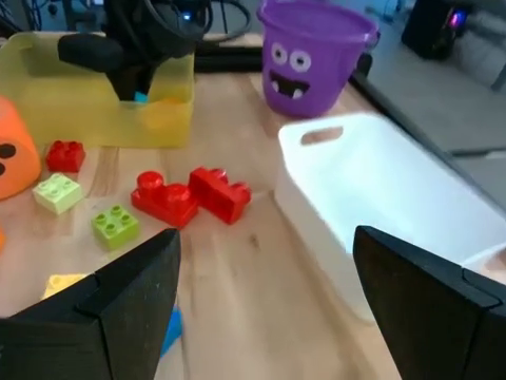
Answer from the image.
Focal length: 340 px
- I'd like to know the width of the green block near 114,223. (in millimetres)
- Somewhere near 36 millimetres.
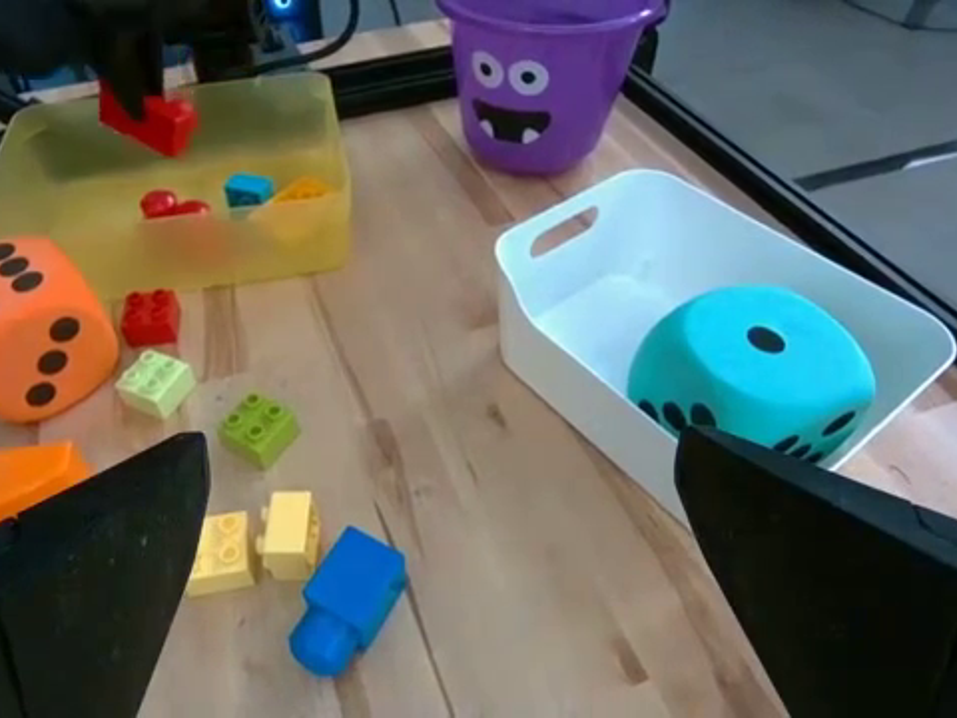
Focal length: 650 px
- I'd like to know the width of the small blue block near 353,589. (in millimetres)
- Somewhere near 36 millimetres.
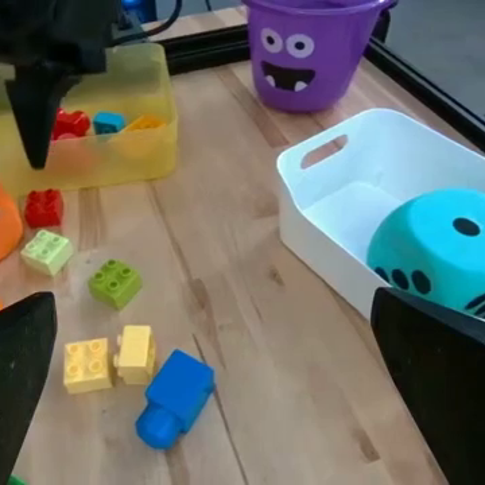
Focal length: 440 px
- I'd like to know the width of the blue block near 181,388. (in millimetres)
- Somewhere near 38 millimetres.
